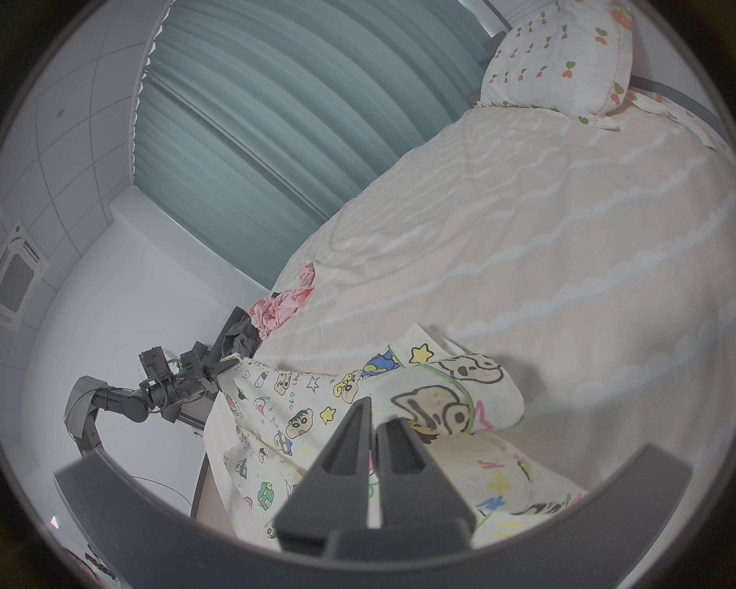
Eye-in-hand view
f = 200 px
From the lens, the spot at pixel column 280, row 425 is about 24.0 centimetres away.
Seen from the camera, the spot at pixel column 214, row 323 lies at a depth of 211.0 centimetres.
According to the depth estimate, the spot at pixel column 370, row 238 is 48.8 centimetres from the camera.
